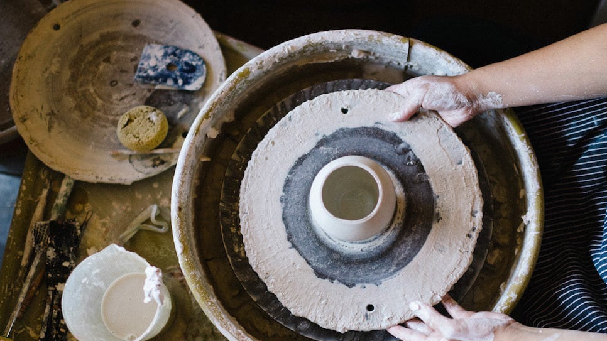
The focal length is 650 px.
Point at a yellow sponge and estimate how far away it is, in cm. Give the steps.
Position in the image: (142, 128)
Opposite edges: (119, 137), (166, 119)
Span in the image = √((166 - 119)² + (137 - 119)²) = 50 px
Real span ≈ 6.9 cm
Depth = focal length × real span / span in the image = 650 × 6.9 / 50 = 89.7 cm
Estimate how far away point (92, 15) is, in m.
0.914
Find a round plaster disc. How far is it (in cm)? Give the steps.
Position in the image: (395, 252)
Opposite edges: (241, 232), (479, 193)
Span in the image = √((479 - 241)² + (232 - 193)²) = 241 px
Real span ≈ 28.6 cm
Depth = focal length × real span / span in the image = 650 × 28.6 / 241 = 77.1 cm
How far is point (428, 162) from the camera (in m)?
0.782
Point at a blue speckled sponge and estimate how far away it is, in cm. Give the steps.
Position in the image: (170, 67)
Opposite edges: (139, 62), (206, 74)
Span in the image = √((206 - 139)² + (74 - 62)²) = 68 px
Real span ≈ 9.3 cm
Depth = focal length × real span / span in the image = 650 × 9.3 / 68 = 88.9 cm
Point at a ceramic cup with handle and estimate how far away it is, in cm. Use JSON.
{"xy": [115, 304], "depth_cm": 82.6}
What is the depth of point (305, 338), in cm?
79.2
